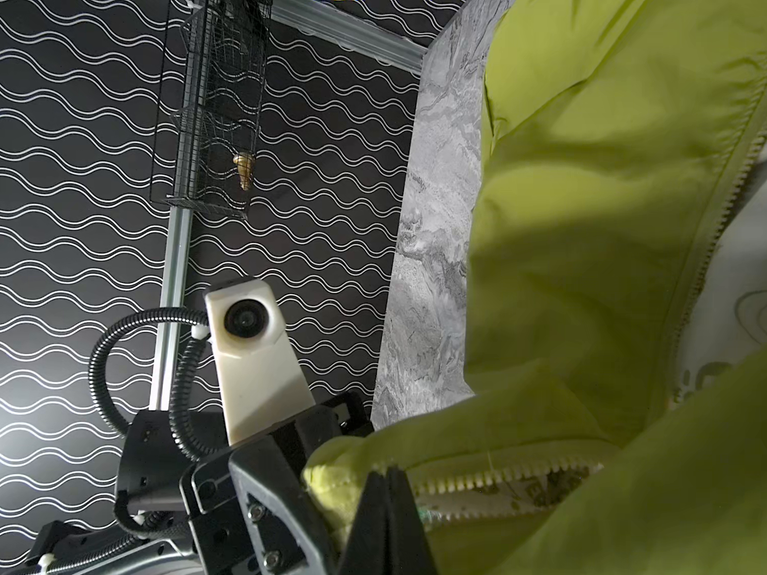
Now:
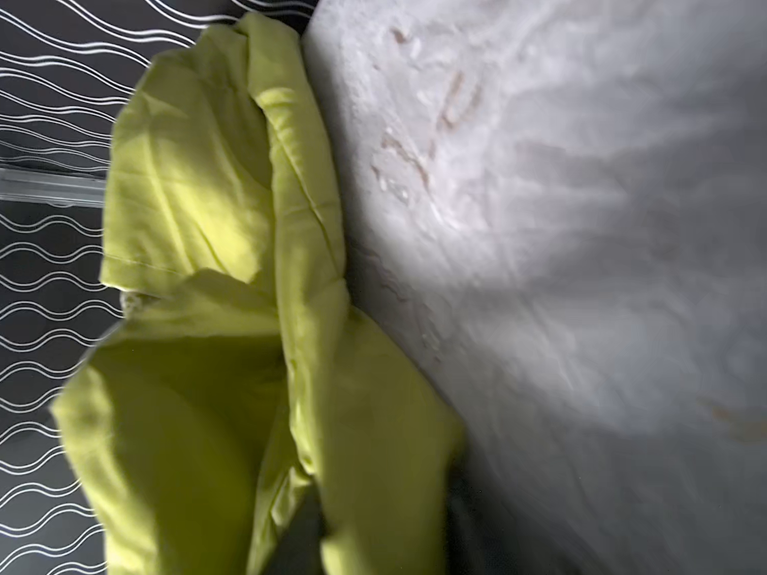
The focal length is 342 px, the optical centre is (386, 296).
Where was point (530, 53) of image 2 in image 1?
out of view
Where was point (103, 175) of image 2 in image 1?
[343, 7]
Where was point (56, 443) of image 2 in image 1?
[278, 221]
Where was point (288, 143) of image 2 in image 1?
out of view
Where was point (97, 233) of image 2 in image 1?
[326, 62]
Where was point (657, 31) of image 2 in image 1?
out of view
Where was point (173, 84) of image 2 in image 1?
out of view
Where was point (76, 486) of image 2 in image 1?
[285, 259]
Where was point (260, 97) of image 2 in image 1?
out of view
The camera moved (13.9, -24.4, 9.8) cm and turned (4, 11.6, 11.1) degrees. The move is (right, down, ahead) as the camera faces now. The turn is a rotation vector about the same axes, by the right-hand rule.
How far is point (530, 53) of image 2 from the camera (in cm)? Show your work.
Match in image 1: out of view, so can't triangulate
Depth by eye ≈ 7.7 cm
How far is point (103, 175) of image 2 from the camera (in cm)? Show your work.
Match in image 1: (343, 7)
Lens distortion: small, but non-square pixels can throw off triangulation
Depth by eye ≈ 52.6 cm
